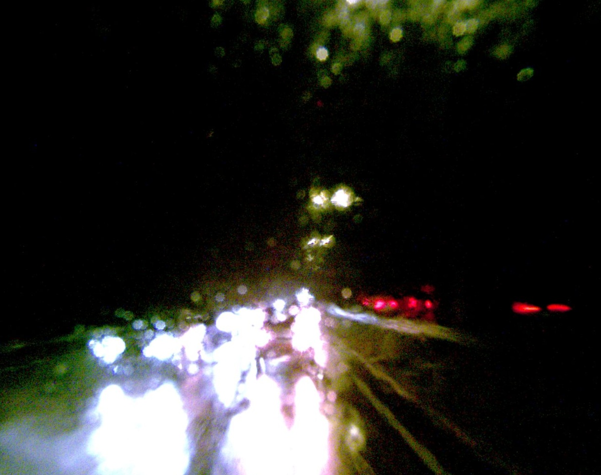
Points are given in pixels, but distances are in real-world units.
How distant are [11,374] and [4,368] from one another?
31.0 inches

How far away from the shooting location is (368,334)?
16620mm

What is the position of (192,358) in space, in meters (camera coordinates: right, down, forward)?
(-2.92, 3.24, 11.71)

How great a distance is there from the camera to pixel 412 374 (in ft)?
27.9

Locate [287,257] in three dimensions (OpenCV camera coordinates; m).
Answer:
(-0.33, 0.52, 11.74)

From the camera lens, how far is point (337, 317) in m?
30.8

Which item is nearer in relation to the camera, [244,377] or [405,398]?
[405,398]

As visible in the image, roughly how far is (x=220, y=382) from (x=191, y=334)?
2.97 meters

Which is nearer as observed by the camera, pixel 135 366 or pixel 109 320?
pixel 135 366

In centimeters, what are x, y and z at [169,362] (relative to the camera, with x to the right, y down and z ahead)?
(-307, 289, 1003)

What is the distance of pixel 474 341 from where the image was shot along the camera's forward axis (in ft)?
27.2

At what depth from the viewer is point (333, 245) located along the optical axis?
130 feet

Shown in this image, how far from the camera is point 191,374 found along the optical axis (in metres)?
10.3

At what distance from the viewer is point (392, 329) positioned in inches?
539

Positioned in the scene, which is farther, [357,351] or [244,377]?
[357,351]

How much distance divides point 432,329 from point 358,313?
1309 cm

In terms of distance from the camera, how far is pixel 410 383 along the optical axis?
780 cm

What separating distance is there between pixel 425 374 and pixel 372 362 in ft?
7.90

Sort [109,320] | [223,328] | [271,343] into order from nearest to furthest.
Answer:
[271,343] → [223,328] → [109,320]

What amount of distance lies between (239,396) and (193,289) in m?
51.7

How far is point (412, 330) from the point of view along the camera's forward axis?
38.9ft

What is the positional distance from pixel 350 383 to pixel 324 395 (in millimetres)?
1171

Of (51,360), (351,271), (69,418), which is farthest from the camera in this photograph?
(351,271)
